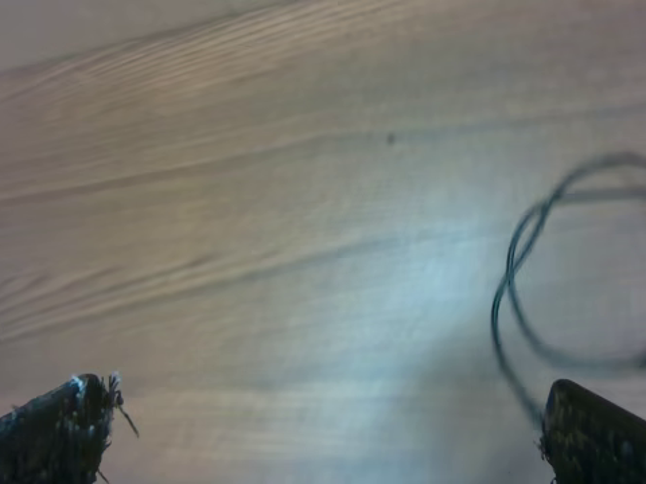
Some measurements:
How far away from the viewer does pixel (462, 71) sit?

378 mm from the camera.

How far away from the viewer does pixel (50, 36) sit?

482 mm from the camera.

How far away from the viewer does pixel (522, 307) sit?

327 mm from the camera.

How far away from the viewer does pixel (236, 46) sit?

449 mm from the camera.

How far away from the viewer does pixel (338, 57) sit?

415 mm from the camera.

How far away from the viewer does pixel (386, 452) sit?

334 mm from the camera.

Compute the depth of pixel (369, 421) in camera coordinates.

It's roughly 342 mm from the lens.

